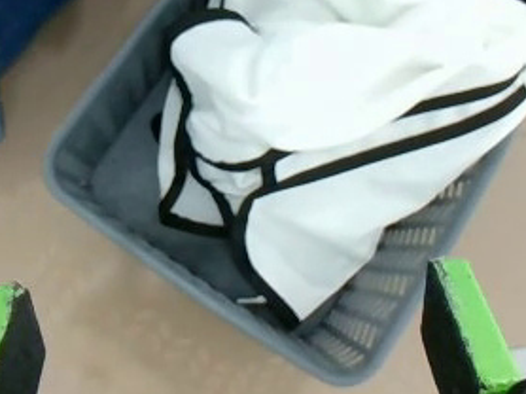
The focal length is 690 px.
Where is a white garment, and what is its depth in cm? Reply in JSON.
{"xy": [349, 72], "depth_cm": 37.9}
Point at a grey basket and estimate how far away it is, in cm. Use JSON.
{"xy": [349, 341], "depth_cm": 41.6}
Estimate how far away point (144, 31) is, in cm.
38.8
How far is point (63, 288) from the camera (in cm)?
46.8
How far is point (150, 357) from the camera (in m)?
0.467
